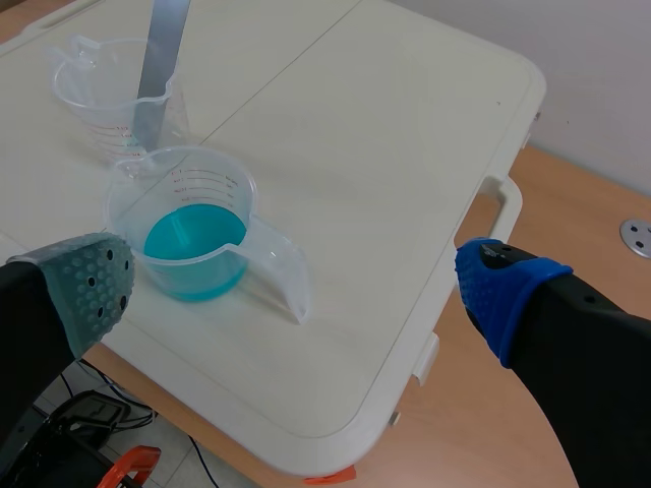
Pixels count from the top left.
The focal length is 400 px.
Q1. What depth does the camera see pixel column 633, row 125 at?
A1. 64.8 cm

Q2. What depth does the camera see pixel column 155, row 65 at?
A2. 32.8 cm

Q3. What depth does the camera see pixel column 153, row 247 at?
A3. 30.4 cm

Q4. What depth does the camera see pixel column 567, row 167 at?
A4. 74.8 cm

Q5. What depth does the camera see pixel column 283, row 147 at?
A5. 40.3 cm

Q6. What depth does the camera see pixel column 540, row 371 at?
A6. 8.4 cm

